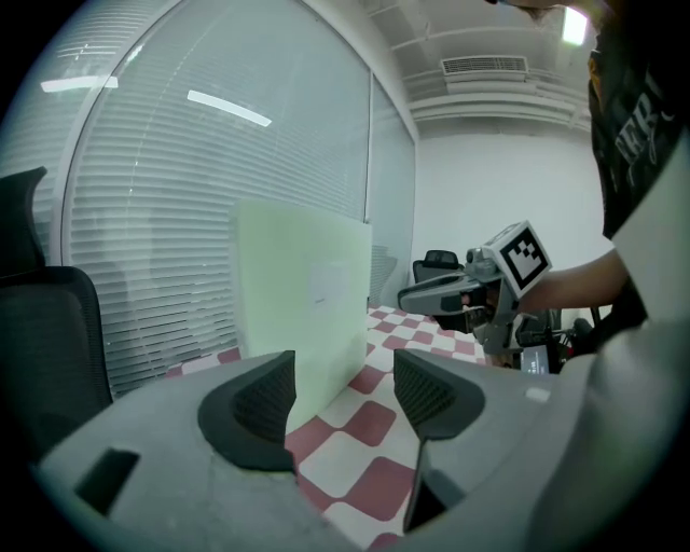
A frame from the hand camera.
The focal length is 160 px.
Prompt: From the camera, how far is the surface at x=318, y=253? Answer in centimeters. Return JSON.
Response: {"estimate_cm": 19.8}

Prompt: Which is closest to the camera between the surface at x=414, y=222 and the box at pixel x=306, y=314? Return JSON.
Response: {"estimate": "box at pixel x=306, y=314"}

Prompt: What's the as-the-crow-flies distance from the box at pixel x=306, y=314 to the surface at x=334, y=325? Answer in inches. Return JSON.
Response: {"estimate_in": 2.5}

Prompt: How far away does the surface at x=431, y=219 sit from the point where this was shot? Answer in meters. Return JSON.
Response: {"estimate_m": 1.664}

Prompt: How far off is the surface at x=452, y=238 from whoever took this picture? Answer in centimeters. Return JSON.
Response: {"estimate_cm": 158.7}

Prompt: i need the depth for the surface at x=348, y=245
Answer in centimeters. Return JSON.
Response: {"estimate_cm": 24.8}

